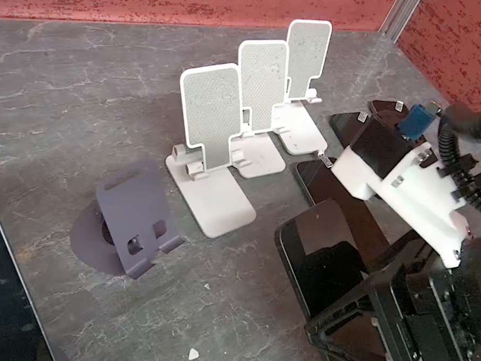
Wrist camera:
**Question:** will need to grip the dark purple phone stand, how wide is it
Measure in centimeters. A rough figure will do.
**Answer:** 10

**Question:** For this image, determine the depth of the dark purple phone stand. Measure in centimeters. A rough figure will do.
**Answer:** 30

